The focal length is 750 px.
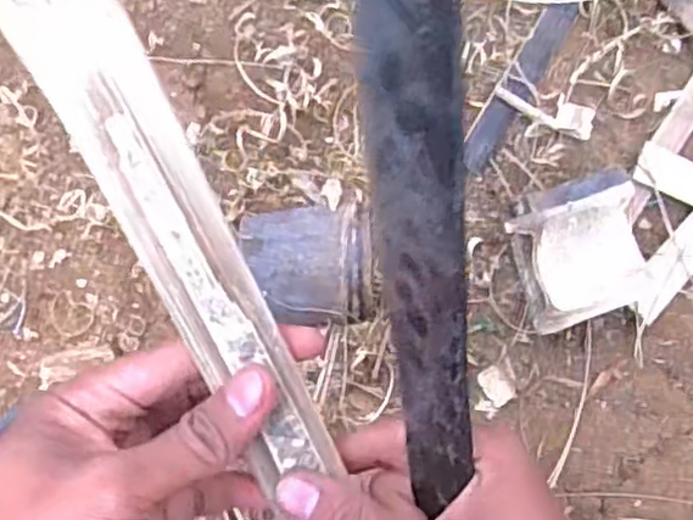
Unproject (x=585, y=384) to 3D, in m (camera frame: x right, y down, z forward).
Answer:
(0.173, 0.089, 0.519)

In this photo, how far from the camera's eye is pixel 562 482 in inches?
19.98

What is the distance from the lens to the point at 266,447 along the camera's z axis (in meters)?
0.27

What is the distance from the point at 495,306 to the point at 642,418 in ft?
0.44

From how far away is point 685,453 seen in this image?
1.672 ft

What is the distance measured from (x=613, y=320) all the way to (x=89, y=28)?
42.2 cm

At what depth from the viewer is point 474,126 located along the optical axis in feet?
1.78

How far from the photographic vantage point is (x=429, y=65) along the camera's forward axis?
22.1cm

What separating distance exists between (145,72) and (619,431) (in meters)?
0.42

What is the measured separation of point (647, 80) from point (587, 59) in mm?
50

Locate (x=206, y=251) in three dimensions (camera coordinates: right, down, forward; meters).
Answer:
(-0.043, -0.002, 0.246)

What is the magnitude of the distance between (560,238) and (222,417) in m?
0.34

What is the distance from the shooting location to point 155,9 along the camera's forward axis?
0.55m

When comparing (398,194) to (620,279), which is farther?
(620,279)

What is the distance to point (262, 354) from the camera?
10.24 inches

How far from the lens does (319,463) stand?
27.7 cm

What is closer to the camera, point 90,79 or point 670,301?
point 90,79

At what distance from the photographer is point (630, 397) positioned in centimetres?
51.8

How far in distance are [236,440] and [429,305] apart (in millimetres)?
78

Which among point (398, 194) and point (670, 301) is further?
point (670, 301)

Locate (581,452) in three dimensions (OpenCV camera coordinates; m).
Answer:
(0.168, 0.136, 0.511)
